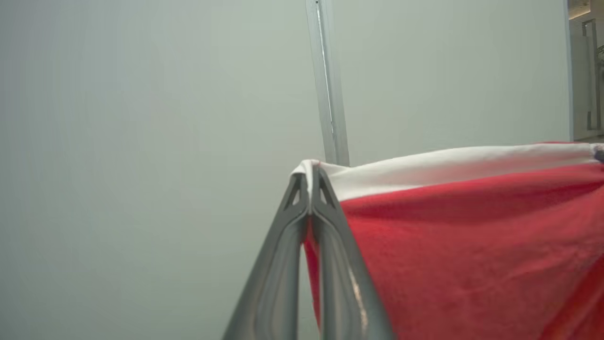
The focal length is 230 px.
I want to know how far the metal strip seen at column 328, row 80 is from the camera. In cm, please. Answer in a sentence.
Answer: The camera sees the metal strip seen at column 328, row 80 at a depth of 62.7 centimeters.
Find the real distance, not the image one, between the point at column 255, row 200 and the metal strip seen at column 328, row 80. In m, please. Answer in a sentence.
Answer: The vector from the point at column 255, row 200 to the metal strip seen at column 328, row 80 has a length of 0.379 meters.
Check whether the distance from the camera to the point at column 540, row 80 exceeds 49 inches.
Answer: no
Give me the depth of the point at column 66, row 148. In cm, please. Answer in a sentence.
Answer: The range from the camera to the point at column 66, row 148 is 47.6 centimeters.
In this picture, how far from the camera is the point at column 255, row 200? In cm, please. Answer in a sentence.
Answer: The point at column 255, row 200 sits 61.5 centimeters from the camera.
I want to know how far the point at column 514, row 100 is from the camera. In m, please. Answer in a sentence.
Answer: The distance from the camera to the point at column 514, row 100 is 0.664 meters.
